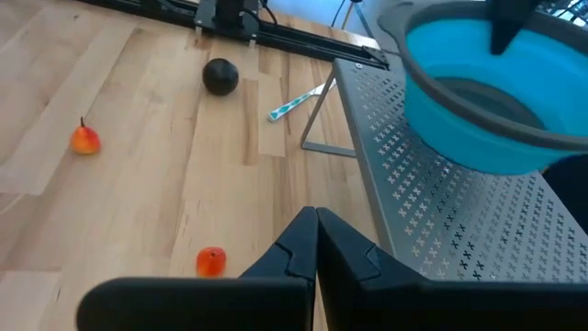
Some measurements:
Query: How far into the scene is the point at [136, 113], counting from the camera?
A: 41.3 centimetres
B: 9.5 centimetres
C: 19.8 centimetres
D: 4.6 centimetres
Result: A
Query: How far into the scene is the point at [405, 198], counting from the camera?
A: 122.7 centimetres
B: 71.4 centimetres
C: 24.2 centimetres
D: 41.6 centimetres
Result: C
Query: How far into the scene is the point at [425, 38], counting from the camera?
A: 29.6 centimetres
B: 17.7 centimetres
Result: A
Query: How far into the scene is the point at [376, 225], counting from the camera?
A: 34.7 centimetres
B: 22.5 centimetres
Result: B
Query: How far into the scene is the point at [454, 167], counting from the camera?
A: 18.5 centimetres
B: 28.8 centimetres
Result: B
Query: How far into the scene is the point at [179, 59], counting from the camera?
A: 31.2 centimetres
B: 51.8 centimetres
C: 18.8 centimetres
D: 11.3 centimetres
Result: B
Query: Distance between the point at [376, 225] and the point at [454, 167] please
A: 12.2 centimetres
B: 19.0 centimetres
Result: A
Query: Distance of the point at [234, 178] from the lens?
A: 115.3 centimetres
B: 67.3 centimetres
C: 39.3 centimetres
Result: C
